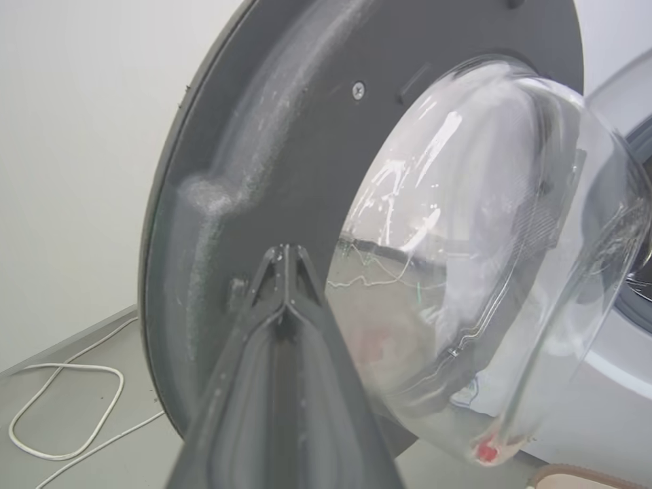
(1) Compared with the door at (x=241, y=204), is the surface at (x=131, y=270) farther from the camera? Write 1 for yes and 0 for no.
Solution: 1
(2) Depth to the surface at (x=514, y=119), please.
Solution: The depth is 19.5 centimeters.
(3) 30 centimeters — is the surface at (x=473, y=286) closer than that to the camera? Write 1 for yes and 0 for no.
Solution: 1
(4) Is it the case that the surface at (x=515, y=464) is closer to the camera than the surface at (x=125, y=341)? Write 1 for yes and 0 for no.
Solution: 1
